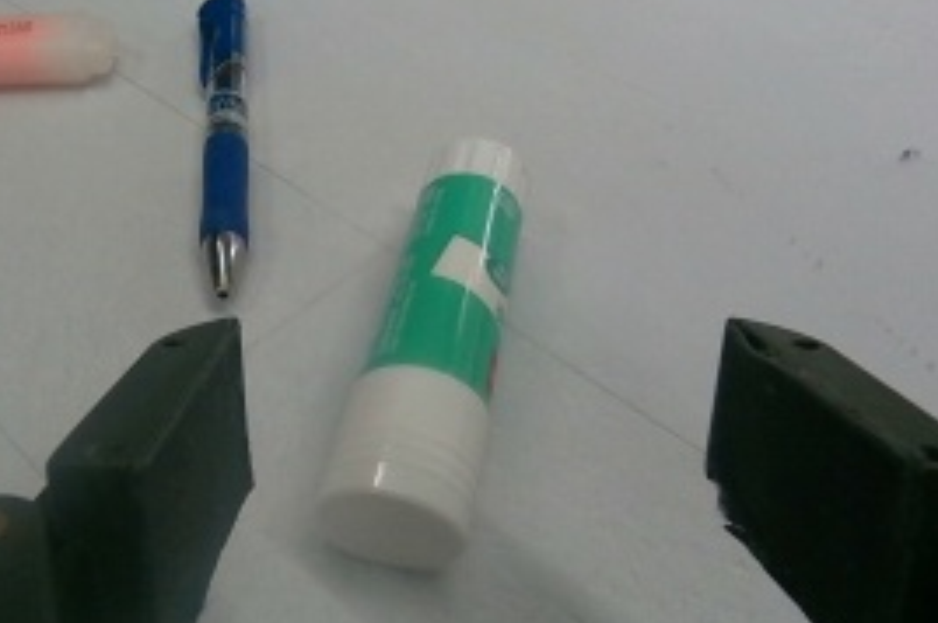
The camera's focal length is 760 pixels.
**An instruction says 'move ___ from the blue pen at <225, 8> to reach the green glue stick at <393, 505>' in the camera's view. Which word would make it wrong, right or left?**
left

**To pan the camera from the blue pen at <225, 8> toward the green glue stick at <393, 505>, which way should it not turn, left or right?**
left

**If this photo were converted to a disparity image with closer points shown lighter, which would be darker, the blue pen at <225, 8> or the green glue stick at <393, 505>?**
the blue pen

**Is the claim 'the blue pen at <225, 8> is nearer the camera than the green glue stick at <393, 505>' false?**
yes

